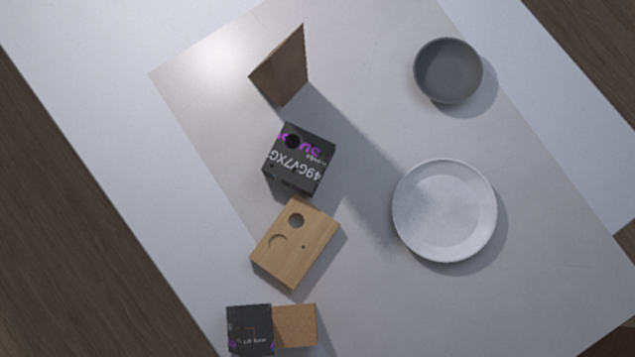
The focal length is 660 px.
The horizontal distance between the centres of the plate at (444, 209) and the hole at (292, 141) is 8.3 inches.
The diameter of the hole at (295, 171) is 0.4 inches.
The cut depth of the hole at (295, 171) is 0.2 inches.
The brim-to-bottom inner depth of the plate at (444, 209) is 0.5 inches.
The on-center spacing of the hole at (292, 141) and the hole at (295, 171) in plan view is 1.5 inches.
